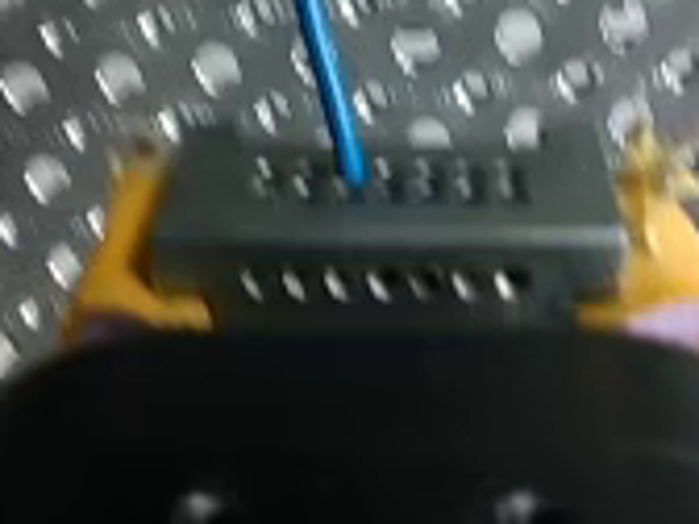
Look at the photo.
**Question:** Tell me the distance from the viewpoint to the spot at (76, 31). Report lengths in cm.
**Answer:** about 28 cm

**Question:** How far is the spot at (655, 56) from where the picture was taken in cm?
**Answer:** about 26 cm

**Question:** Estimate the distance from the camera to the spot at (409, 39). Report lengths in cm.
**Answer:** about 26 cm

**Question:** the depth at the spot at (397, 60) in cm?
**Answer:** about 27 cm

**Question:** Find the distance between the spot at (397, 60) and the spot at (172, 14). Report lengths in cm.
**Answer:** about 5 cm

**Question:** Estimate the camera's range to the spot at (588, 72). Report lengths in cm.
**Answer:** about 26 cm

